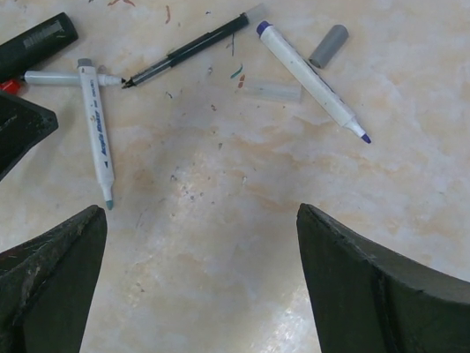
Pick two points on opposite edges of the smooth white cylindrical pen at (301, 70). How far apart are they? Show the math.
True size ≈ 11.3 cm
Edges: (259, 25), (369, 143)
Size in the image = sqrt((369 - 259)^2 + (143 - 25)^2) = 161 px
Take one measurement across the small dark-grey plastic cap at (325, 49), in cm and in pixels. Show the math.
True size ≈ 3.3 cm
Edges: (313, 65), (344, 27)
Size in the image = sqrt((344 - 313)^2 + (65 - 27)^2) = 49 px
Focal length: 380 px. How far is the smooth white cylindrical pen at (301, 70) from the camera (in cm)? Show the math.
Depth = focal length * true size / size in the image = 380 * 11.3 / 161 = 26.7 cm
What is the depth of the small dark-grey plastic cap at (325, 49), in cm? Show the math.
Depth = focal length * true size / size in the image = 380 * 3.3 / 49 = 25.6 cm
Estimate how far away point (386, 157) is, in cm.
25.9
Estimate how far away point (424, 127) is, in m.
0.257
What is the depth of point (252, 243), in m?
0.267
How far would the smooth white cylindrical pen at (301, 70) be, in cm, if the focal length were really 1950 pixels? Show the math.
Depth = focal length * true size / size in the image = 1950 * 11.3 / 161 = 136.9 cm
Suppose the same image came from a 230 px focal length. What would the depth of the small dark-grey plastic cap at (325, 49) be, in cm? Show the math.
Depth = focal length * true size / size in the image = 230 * 3.3 / 49 = 15.5 cm
